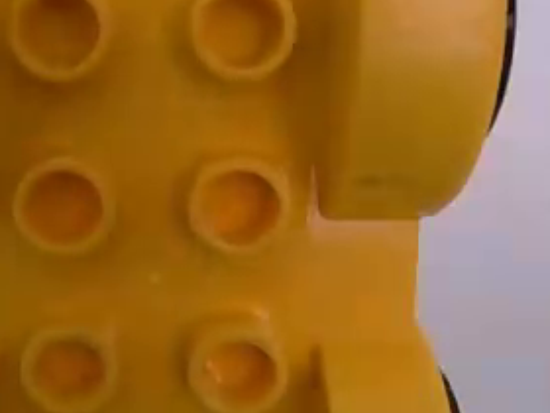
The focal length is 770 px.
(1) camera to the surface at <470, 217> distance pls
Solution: It's about 238 millimeters away.
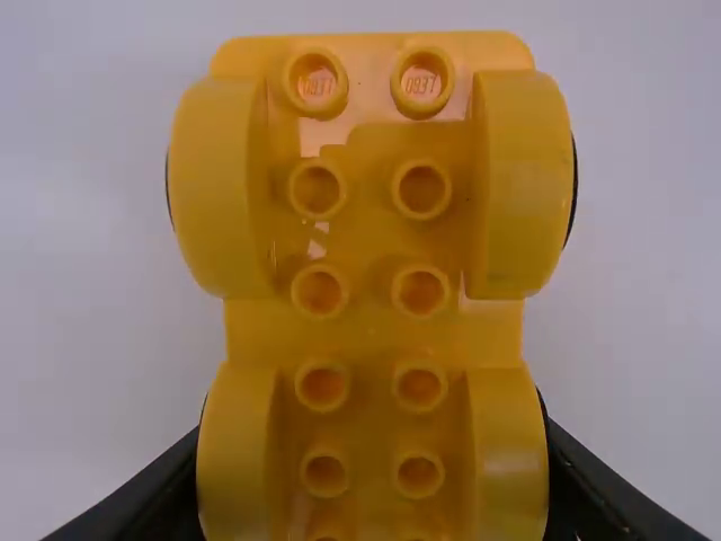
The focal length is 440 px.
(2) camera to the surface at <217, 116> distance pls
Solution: It's about 62 millimeters away.
